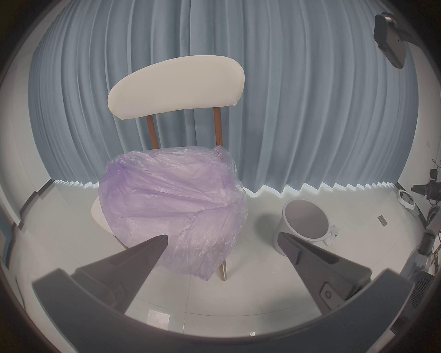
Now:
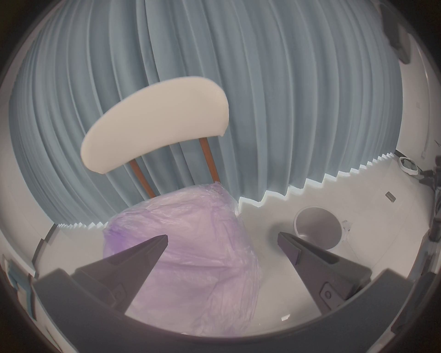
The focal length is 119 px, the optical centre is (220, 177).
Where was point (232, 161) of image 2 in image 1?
[237, 144]
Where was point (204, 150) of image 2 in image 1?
[215, 120]
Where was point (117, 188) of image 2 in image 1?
[125, 148]
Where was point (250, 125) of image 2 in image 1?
[261, 114]
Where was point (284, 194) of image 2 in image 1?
[280, 191]
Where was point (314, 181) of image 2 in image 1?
[311, 187]
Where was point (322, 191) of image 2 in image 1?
[317, 197]
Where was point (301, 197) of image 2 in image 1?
[295, 197]
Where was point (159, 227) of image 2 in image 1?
[161, 168]
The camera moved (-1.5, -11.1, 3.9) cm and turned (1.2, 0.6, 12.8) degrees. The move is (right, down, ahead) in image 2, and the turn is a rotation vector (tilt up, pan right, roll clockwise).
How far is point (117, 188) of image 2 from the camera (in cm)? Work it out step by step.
In image 1: (125, 148)
Lens distortion: too large to triangulate
Estimated depth ≈ 63.7 cm
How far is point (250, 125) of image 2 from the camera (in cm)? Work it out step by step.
In image 1: (261, 114)
Lens distortion: too large to triangulate
Estimated depth ≈ 55.7 cm
